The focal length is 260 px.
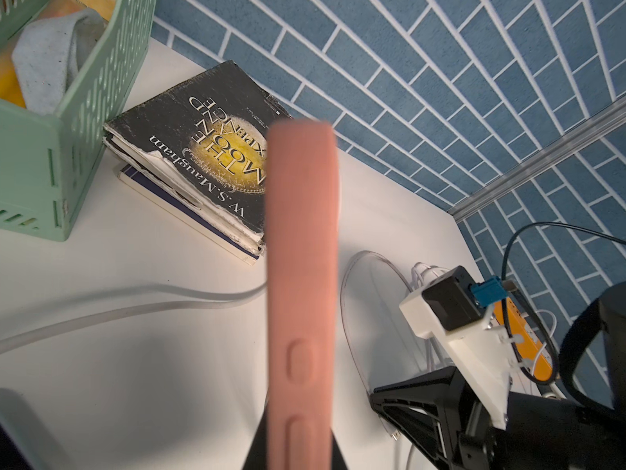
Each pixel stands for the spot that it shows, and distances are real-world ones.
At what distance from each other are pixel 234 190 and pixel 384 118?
14.23 inches

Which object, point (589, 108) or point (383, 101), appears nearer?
point (383, 101)

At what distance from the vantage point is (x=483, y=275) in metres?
0.704

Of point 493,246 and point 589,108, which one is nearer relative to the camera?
point 589,108

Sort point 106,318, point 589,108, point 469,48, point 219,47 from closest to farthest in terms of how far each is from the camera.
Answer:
point 106,318 < point 219,47 < point 469,48 < point 589,108

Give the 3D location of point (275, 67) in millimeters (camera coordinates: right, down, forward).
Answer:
(-58, -227, 396)

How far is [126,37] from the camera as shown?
19.4cm

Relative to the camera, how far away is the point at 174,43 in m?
0.347

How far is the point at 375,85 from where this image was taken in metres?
0.444

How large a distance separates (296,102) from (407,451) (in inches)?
17.99

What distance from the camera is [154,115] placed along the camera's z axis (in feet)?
0.715

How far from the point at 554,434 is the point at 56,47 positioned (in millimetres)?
397

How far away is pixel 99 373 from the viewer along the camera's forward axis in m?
0.137

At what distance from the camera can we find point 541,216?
0.643m

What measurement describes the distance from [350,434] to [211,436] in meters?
0.122

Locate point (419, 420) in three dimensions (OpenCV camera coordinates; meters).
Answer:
(0.084, 0.139, 0.208)

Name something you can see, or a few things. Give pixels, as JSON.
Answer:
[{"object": "phone", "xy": [302, 252]}]

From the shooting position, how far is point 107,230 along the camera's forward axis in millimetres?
179
